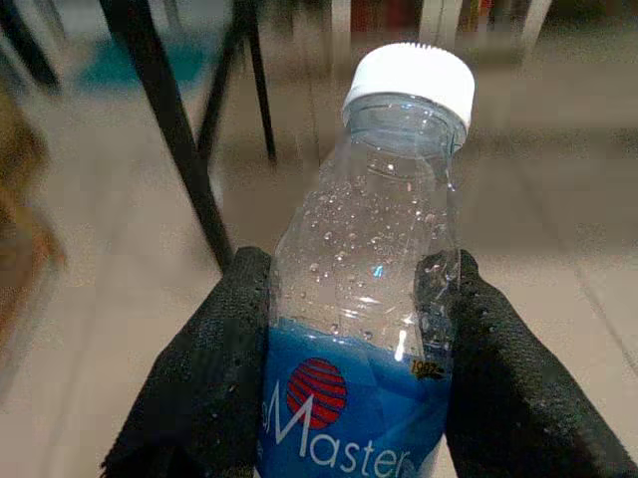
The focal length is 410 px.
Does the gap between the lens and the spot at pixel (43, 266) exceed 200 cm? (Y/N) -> N
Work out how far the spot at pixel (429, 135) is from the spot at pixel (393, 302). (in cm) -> 3.3
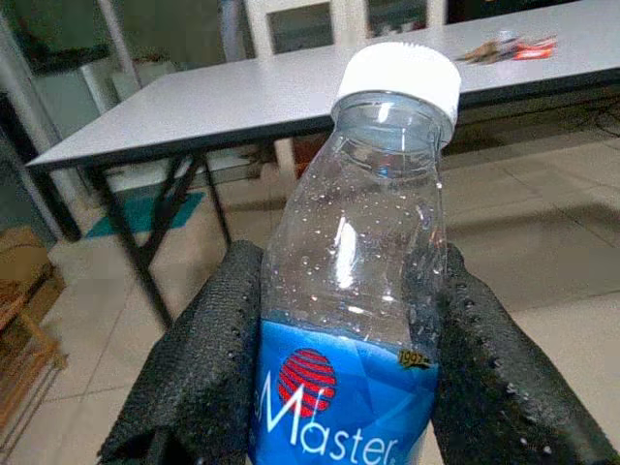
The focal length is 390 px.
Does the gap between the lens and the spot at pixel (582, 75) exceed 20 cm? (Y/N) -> Y
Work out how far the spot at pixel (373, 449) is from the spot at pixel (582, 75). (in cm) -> 63.1
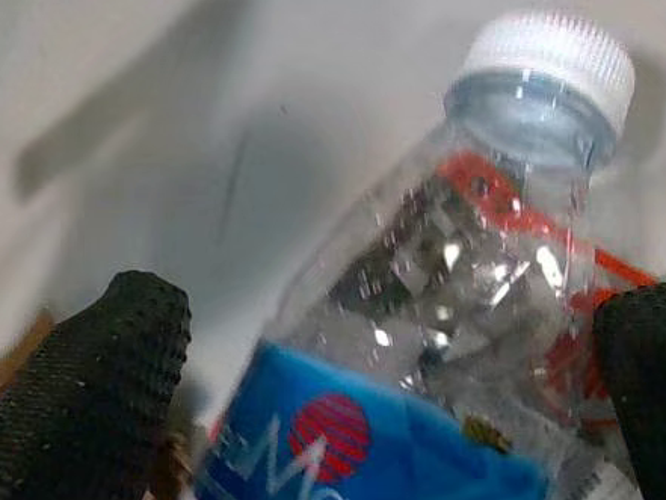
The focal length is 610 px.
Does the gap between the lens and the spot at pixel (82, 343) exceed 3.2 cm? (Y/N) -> Y
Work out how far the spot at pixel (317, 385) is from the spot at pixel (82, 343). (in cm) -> 3.1
